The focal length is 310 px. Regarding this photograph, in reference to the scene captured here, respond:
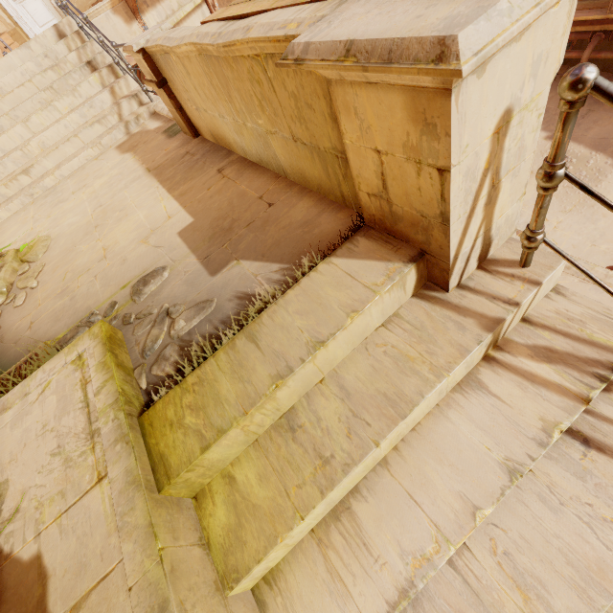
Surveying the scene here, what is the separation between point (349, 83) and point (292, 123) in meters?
0.97

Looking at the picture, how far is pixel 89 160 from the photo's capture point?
5910 millimetres

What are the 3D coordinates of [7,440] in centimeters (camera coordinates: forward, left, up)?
(197, 192, -86)

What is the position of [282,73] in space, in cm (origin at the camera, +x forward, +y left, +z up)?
(185, 15, 141)

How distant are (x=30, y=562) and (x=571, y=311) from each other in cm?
304

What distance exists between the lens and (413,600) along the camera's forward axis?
1468 mm

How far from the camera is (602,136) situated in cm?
766

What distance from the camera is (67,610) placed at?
1258 millimetres

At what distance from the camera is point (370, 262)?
1826 millimetres

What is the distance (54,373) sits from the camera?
7.16ft

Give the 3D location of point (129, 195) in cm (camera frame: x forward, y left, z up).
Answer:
(413, 238, 149)

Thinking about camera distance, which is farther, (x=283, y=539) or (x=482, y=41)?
(x=283, y=539)

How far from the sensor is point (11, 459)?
186cm

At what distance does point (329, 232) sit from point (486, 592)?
216 cm

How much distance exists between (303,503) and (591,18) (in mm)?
11560

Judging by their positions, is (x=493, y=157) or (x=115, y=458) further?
(x=115, y=458)

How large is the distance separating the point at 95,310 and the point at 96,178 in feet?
11.7

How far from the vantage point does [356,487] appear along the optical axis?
63.9 inches

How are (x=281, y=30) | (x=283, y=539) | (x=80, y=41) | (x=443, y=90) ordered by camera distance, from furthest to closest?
(x=80, y=41), (x=281, y=30), (x=283, y=539), (x=443, y=90)

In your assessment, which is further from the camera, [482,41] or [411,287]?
[411,287]

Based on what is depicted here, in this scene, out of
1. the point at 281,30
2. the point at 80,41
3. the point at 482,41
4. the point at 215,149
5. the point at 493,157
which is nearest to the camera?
the point at 482,41

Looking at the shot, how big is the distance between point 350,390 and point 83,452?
1.51m

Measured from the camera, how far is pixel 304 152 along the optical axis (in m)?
2.32
